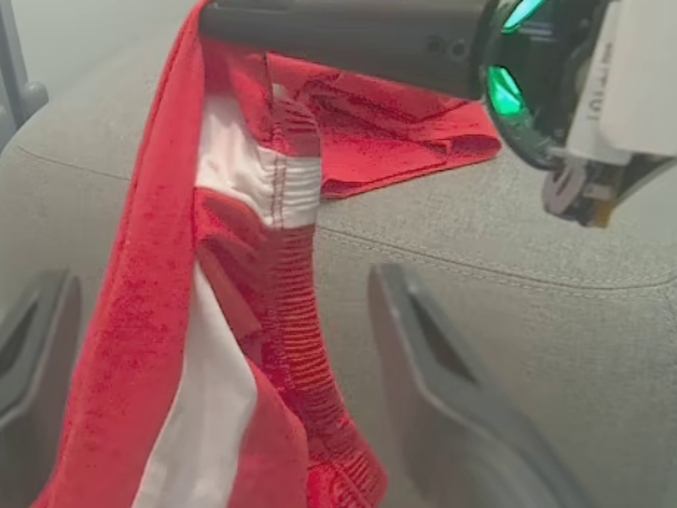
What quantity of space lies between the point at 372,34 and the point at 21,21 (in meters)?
0.835

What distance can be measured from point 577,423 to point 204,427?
327mm

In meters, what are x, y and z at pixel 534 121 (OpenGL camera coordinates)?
(0.046, 0.031, -0.176)

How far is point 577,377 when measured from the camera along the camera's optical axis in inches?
16.83

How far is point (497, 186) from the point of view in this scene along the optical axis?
46.6 centimetres

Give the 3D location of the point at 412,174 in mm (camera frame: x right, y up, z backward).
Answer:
(47, 51, -474)

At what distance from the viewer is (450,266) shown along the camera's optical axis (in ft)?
1.448

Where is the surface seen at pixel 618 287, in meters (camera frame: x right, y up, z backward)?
(0.156, -0.019, -0.428)

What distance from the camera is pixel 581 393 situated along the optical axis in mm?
429

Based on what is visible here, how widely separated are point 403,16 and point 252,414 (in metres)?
0.104

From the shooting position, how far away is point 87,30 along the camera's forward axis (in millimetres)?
988

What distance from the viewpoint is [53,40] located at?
0.934 meters

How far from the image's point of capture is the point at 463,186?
0.467 metres

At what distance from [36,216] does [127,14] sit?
611mm

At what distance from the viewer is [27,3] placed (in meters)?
0.871

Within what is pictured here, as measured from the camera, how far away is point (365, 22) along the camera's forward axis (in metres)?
0.186
